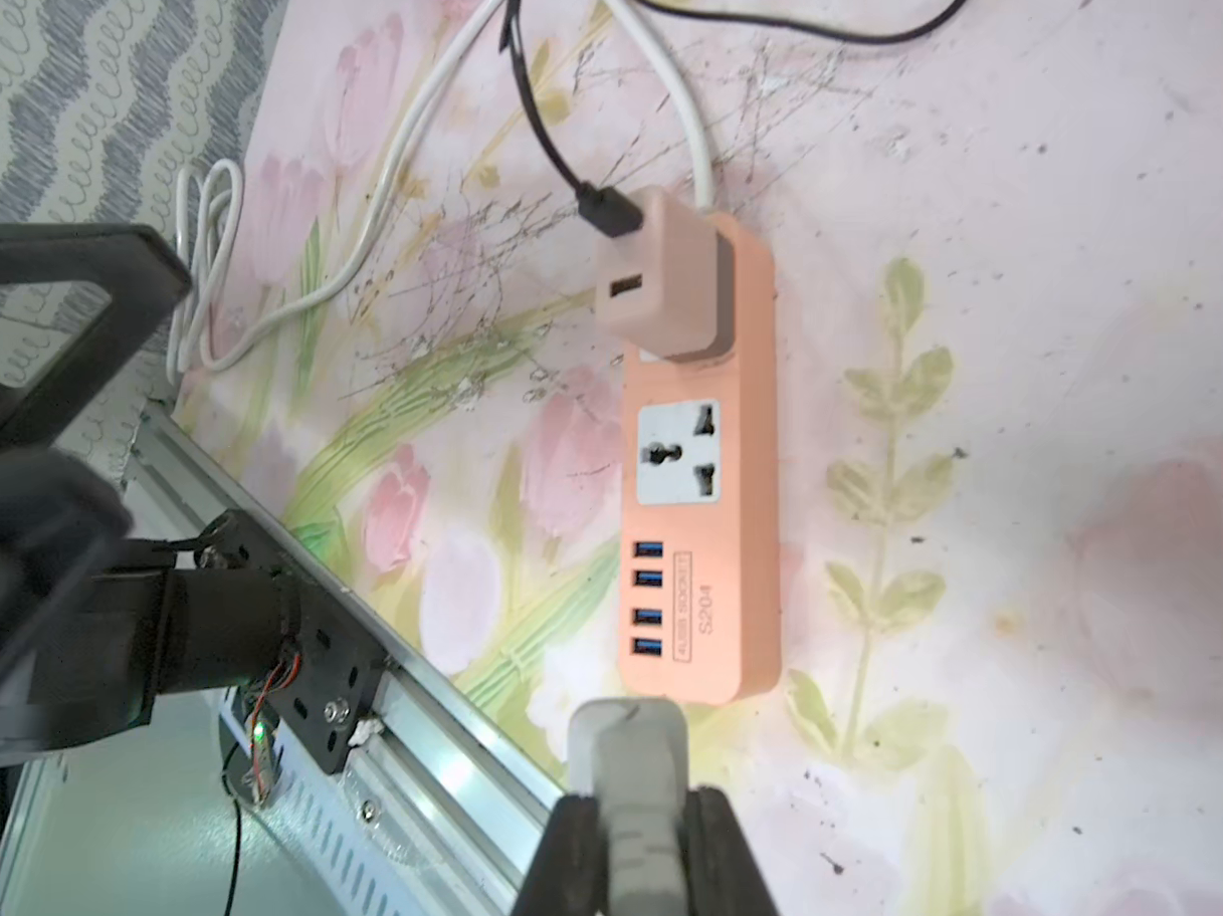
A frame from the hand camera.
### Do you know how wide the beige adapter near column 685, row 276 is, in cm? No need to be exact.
~5 centimetres

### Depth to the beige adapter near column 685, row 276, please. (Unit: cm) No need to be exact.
~21 centimetres

